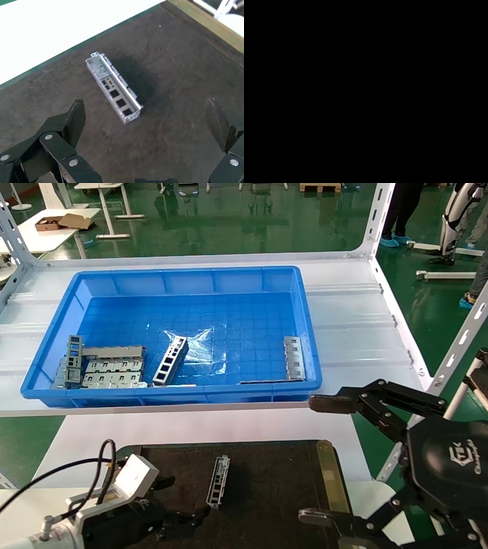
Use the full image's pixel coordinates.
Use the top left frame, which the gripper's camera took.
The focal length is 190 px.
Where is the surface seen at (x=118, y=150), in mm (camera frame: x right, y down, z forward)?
(-5, 91, 289)

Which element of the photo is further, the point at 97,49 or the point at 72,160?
the point at 97,49

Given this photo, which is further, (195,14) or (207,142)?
(195,14)

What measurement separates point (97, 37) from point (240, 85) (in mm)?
295

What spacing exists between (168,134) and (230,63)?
208mm

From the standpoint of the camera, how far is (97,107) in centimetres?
32.3

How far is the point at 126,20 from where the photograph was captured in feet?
1.359

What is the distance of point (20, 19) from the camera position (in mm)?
389

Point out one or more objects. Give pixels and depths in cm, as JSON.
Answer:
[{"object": "dark tray", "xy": [175, 66], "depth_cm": 36.7}]

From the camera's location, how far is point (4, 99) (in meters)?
0.317

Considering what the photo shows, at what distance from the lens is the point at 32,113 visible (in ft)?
1.021

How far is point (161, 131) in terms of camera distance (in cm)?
30.4

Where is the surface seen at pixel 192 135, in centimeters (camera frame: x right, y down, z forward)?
(11.6, 7.3, 30.1)

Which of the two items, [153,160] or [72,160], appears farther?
[153,160]

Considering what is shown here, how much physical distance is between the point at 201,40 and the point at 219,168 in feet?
1.235

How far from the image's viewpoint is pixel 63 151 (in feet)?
0.319

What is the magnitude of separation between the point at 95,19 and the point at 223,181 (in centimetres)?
40.0

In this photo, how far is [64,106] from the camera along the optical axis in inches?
12.62
